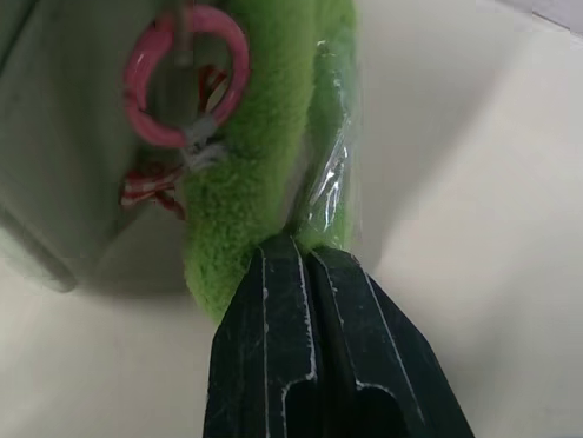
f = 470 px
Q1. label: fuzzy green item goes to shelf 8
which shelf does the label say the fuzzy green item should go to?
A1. it should go to shelf 8.

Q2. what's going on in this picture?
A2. a dark gripper is closed at the edge of a fuzzy green item with clear plastic on it, next to a pink ring and a grayish-green object on a pale surface.

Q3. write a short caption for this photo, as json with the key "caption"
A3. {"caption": "dark gripper jaws at a fuzzy green item with a pink ring beside it"}

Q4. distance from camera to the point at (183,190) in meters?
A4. 0.093 m

